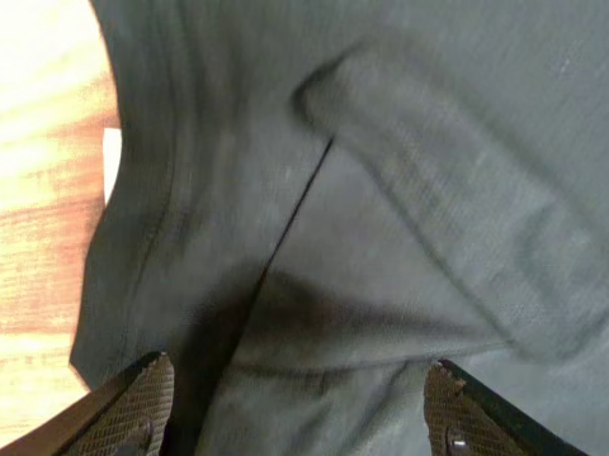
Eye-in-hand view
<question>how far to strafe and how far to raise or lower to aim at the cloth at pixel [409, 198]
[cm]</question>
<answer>right 4.4 cm; up 1.0 cm</answer>
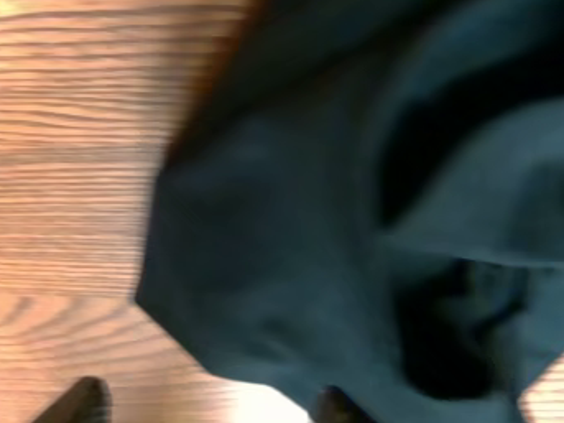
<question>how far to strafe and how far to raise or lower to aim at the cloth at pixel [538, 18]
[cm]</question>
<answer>right 9.9 cm; up 5.5 cm</answer>
